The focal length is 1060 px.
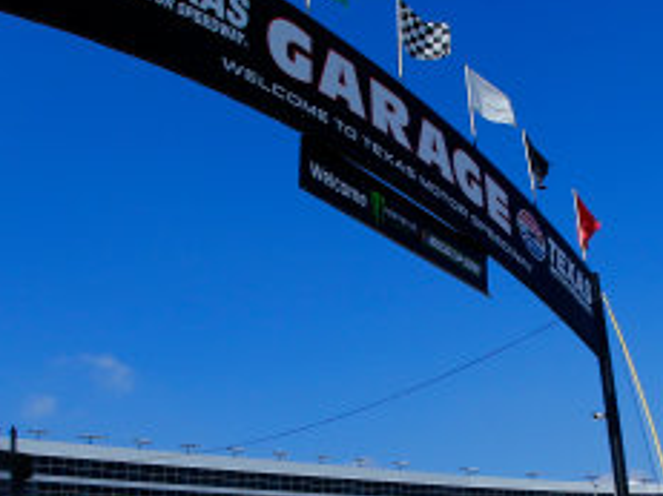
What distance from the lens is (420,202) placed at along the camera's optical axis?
11993 mm

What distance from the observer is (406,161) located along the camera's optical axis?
11.6 metres

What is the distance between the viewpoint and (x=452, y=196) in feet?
40.8

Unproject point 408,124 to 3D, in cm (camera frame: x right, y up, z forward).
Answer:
(88, 135, 1180)

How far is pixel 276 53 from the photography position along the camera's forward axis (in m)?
9.83

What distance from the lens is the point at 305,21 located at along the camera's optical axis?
1038cm

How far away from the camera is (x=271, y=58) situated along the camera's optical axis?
32.0 ft

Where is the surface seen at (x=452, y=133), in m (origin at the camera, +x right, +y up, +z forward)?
(1.46, 1.37, 12.74)

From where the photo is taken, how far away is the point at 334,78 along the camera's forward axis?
34.8ft

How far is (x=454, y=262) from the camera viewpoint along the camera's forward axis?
41.0 ft

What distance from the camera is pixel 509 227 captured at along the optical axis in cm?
1361

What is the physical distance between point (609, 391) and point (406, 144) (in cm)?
530

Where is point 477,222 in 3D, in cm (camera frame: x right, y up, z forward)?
(179, 32, 1284)
